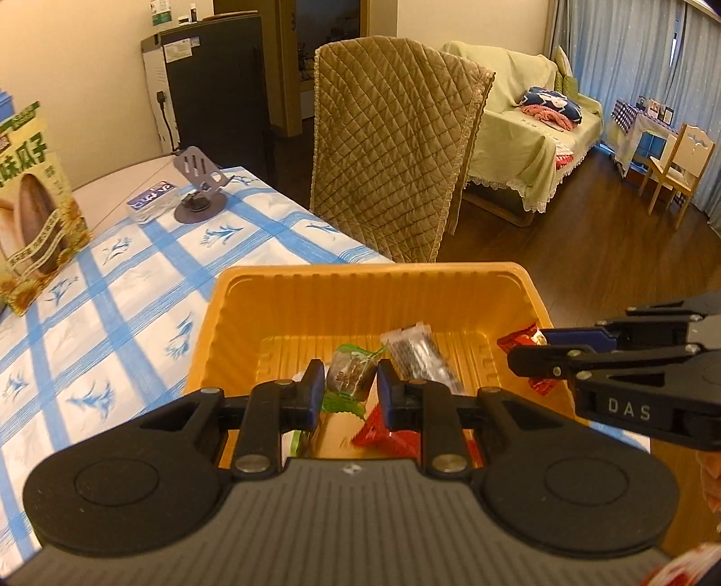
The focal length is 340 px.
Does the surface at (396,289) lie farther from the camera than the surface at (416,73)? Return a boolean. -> false
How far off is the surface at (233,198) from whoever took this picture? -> 48.1 centimetres
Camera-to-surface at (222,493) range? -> 5.0 centimetres
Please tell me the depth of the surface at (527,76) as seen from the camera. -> 212.5 centimetres
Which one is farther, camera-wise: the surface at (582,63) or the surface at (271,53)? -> the surface at (582,63)
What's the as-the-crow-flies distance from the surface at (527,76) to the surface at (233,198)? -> 282.9 centimetres
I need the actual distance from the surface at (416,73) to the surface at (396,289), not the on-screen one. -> 55.2 centimetres
